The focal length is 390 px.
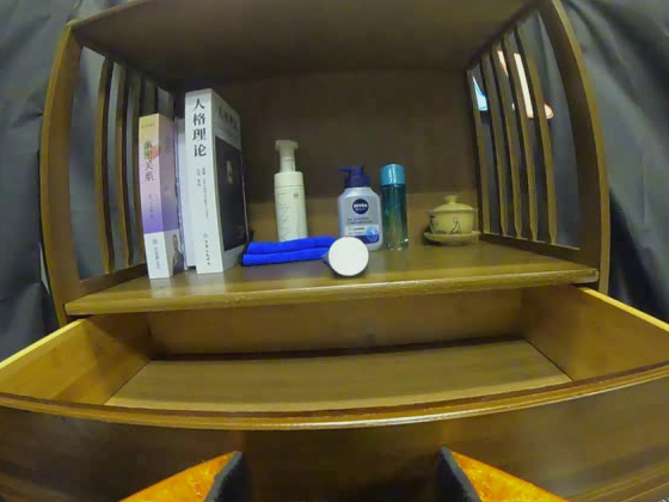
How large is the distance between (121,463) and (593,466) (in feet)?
0.728

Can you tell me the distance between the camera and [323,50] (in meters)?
0.554

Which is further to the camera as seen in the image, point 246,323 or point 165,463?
point 246,323

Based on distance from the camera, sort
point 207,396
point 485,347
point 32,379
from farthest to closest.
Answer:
point 485,347 > point 207,396 > point 32,379

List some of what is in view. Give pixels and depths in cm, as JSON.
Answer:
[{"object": "white pump bottle", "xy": [289, 194], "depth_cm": 56.0}, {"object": "folded blue cloth", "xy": [286, 246], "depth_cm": 50.8}, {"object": "countertop", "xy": [410, 277], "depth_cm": 33.2}, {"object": "small white round jar", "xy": [348, 256], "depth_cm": 35.0}, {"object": "slim teal bottle", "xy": [393, 206], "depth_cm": 56.9}, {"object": "small lidded ceramic cup", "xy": [452, 219], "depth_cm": 56.3}]

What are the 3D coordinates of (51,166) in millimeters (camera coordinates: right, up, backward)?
(-290, 113, -320)

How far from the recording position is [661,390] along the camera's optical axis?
12.4cm

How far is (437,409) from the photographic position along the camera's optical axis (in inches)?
5.12

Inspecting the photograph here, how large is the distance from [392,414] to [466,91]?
70.1 centimetres

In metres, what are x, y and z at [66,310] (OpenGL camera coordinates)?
(-0.274, -0.057, -0.327)

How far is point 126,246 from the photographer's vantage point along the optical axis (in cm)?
47.1

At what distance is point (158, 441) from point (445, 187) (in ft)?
2.076

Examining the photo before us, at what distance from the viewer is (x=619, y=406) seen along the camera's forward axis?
4.91 inches

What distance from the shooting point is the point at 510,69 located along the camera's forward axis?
458mm

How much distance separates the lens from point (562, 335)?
343mm

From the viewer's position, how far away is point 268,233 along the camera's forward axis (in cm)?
66.5

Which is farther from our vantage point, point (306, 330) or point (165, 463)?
point (306, 330)

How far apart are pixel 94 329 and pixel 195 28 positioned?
44.1cm
